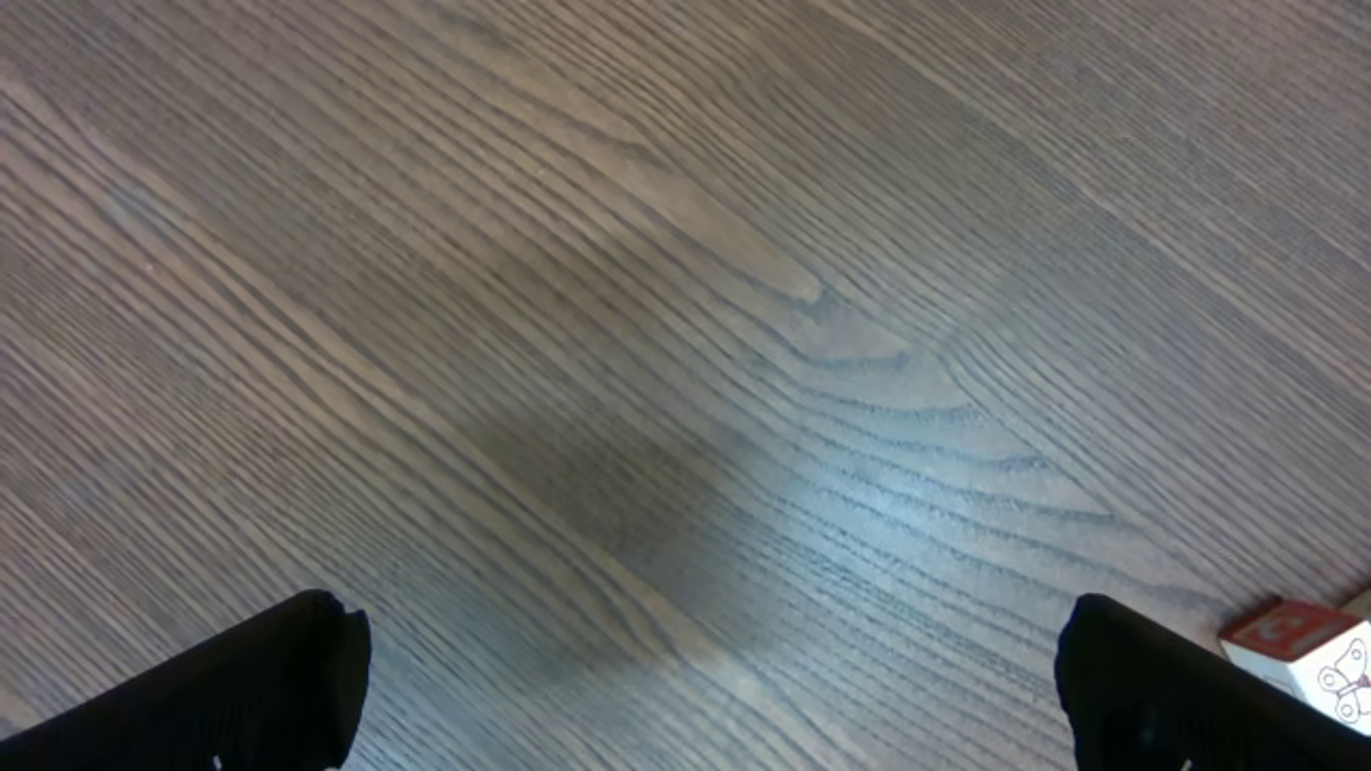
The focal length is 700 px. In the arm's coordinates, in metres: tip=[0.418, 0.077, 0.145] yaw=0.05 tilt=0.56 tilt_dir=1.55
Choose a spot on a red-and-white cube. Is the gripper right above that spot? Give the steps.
Red-and-white cube: at (1301, 643)
Where the gripper would land: (663, 525)
Error right in the picture ≈ 0.206 m
Error up in the picture ≈ -0.034 m
Picture right, in the arm's axes = (cos(yaw), sin(yaw)) = (cos(0.05), sin(0.05)) = (0.999, 0.050)
Picture up, in the arm's axes = (-sin(yaw), cos(yaw)) = (-0.050, 0.999)
Move = error right · picture right + error up · picture up = 0.206 · (0.999, 0.050) + (-0.034) · (-0.050, 0.999) = (0.207, -0.024) m
Goal = tip + move = (0.418, 0.077) + (0.207, -0.024) = (0.625, 0.053) m
Length of the move = √(0.207² + (-0.024)²) = 0.208 m
Lined up (within 0.02 m)? 0.208 ≥ 0.02, so no
